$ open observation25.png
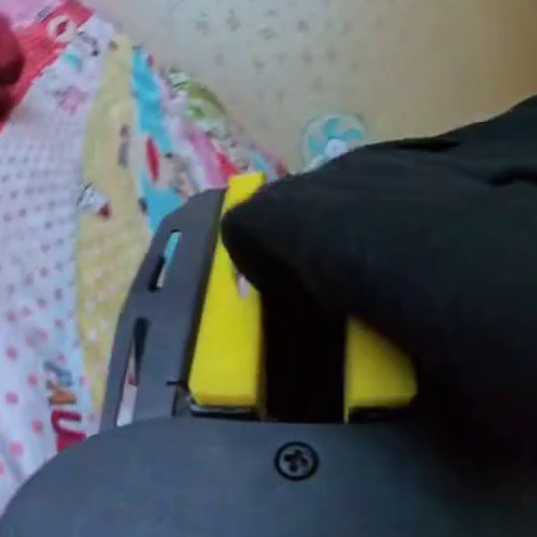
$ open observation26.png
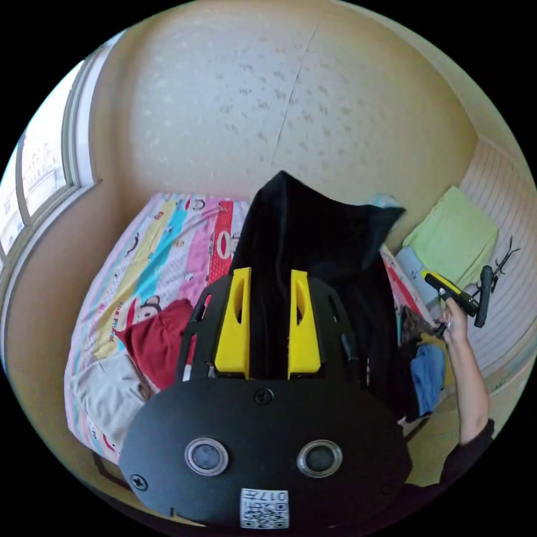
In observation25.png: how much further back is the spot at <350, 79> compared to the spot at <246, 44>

0.19m

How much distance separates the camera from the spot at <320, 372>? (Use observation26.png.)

0.06m

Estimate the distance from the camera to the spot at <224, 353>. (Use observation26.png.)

0.07m

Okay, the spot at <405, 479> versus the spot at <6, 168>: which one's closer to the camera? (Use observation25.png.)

the spot at <405, 479>

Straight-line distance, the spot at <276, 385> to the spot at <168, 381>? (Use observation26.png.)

0.40m

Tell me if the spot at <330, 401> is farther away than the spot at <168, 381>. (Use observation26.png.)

no

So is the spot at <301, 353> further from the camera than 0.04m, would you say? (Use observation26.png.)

yes

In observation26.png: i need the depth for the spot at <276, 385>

0.05m

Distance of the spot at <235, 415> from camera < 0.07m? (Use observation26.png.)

yes

